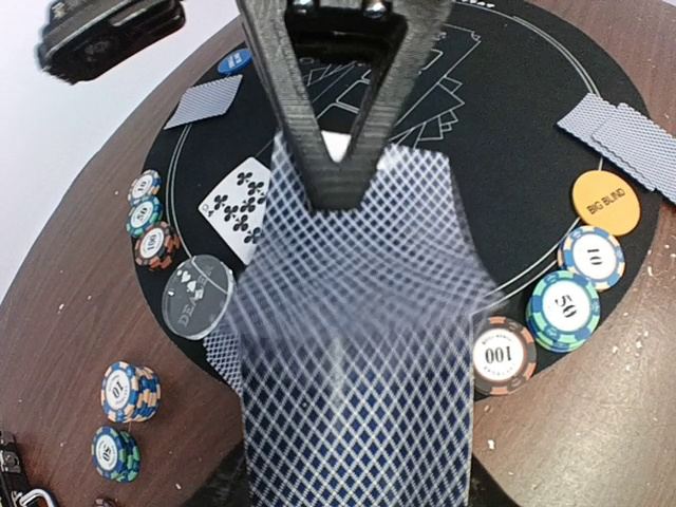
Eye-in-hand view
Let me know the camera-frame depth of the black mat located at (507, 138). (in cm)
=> 22.3 centimeters.
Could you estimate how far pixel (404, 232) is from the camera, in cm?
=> 10.2 centimeters.
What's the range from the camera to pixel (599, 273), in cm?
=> 16.5 centimeters.
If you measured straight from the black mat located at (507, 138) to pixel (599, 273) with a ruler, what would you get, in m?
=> 0.114 meters.
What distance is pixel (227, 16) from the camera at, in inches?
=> 17.6 inches.
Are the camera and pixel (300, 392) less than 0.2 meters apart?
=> Yep.
